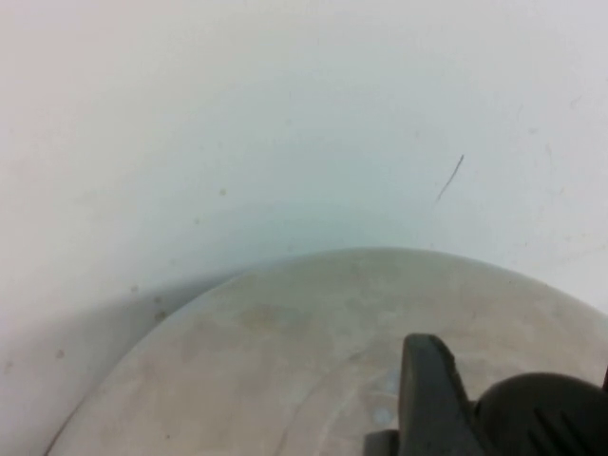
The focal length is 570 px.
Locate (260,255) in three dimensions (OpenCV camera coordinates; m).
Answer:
(-0.016, 0.008, 0.231)

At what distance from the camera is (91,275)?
0.20m

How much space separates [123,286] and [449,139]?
0.474 feet

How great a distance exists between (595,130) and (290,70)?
0.566ft

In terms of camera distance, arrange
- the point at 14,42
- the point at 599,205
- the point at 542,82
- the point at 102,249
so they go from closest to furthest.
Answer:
the point at 14,42 → the point at 102,249 → the point at 542,82 → the point at 599,205

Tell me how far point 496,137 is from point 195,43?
5.68 inches

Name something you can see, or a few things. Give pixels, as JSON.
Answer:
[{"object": "knob", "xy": [541, 418]}, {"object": "lid", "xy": [285, 361]}]

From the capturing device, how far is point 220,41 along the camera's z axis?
6.97 inches

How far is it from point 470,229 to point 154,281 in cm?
15.6

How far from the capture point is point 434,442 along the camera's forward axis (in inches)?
2.95

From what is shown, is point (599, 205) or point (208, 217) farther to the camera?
point (599, 205)

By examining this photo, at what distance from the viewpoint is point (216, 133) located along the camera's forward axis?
0.19 metres

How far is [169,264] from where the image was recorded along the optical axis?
21.2cm

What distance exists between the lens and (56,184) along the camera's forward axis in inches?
7.08

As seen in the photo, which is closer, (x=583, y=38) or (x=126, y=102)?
(x=126, y=102)

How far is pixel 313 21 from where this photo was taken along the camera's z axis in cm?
18.6

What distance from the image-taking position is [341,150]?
0.22 metres

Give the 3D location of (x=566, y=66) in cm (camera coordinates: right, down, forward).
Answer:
(11.4, -7.3, 24.9)
